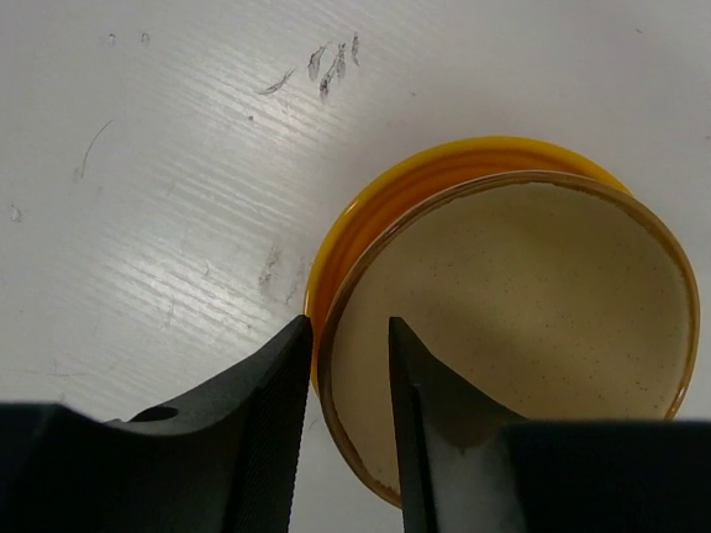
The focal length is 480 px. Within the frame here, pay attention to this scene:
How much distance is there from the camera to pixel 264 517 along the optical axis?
0.267 feet

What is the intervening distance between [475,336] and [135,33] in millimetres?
165

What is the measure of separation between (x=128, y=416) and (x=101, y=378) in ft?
0.07

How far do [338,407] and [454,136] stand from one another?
115 millimetres

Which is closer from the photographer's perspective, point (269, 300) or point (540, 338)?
point (540, 338)

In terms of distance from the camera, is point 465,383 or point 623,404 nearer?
point 465,383

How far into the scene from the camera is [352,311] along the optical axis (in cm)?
13.0

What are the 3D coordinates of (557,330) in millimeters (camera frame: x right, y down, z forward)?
(57, 18, 134)

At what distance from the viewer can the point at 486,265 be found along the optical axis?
0.419 ft

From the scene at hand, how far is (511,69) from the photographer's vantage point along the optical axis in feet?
0.61

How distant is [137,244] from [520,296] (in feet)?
0.50

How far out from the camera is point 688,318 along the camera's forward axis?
0.13m

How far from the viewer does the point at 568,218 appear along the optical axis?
0.12 m

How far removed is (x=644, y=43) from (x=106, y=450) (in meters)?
0.22

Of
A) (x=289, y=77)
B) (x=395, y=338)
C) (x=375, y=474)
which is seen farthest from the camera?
(x=289, y=77)

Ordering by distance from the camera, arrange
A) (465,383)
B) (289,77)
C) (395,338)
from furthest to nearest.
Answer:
1. (289,77)
2. (395,338)
3. (465,383)

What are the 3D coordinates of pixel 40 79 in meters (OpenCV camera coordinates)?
(-0.120, -0.071, 0.186)

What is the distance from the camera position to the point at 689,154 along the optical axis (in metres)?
0.19

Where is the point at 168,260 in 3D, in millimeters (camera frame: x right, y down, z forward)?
(-78, -2, 202)

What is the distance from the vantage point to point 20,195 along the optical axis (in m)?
0.20

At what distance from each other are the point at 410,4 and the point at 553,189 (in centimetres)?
10.3

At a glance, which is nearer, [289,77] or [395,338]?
[395,338]

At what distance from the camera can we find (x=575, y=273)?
0.420 ft
